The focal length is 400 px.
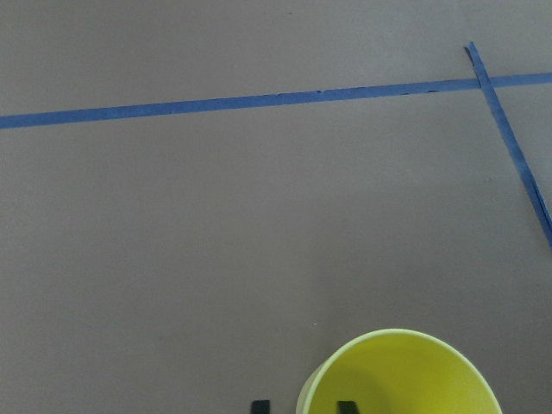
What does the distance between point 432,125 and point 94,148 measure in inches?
9.32

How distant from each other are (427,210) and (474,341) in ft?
0.281

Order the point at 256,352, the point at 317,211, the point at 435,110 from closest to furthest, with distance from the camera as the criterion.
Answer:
the point at 256,352, the point at 317,211, the point at 435,110

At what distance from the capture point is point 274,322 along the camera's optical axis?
23.3 cm

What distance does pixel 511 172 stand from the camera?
0.941 ft

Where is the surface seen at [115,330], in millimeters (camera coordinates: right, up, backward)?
(-89, -67, -222)

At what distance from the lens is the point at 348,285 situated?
0.245 m

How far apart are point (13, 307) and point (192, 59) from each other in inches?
7.84

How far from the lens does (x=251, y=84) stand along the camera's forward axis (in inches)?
11.51

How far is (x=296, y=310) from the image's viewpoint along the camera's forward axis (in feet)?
0.775

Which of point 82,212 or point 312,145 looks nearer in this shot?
point 82,212

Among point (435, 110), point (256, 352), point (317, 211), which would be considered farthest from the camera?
point (435, 110)

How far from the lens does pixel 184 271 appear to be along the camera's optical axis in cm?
23.8

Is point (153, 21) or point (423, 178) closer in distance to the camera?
point (423, 178)

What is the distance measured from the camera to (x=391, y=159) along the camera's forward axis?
281mm

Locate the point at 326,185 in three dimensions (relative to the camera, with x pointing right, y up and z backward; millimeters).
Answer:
(33, 16, -269)

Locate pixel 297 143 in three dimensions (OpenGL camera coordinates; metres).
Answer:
(0.014, 0.046, -0.278)

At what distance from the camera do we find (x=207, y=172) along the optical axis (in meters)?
0.263

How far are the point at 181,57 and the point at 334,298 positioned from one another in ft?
0.667

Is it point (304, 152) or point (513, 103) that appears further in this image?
point (513, 103)

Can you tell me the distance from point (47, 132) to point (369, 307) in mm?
234

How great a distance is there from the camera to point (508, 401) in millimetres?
229

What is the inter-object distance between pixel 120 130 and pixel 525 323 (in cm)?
28.7
